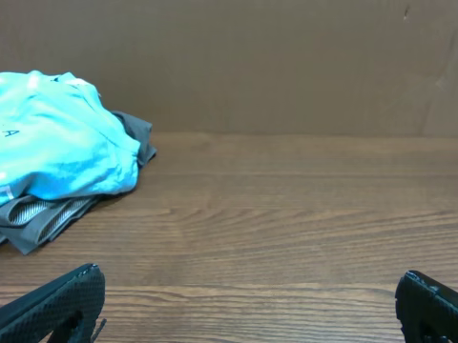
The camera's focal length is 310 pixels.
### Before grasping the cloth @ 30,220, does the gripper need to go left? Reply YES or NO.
YES.

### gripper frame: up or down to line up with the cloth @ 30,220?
Down.

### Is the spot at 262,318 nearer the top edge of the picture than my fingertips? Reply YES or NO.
NO.

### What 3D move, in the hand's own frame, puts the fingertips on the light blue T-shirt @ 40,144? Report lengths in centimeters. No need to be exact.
Left 22 cm, down 4 cm, forward 23 cm.

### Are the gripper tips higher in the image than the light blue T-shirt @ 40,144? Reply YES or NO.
NO.

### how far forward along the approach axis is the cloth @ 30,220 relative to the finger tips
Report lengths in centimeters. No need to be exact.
19 cm.

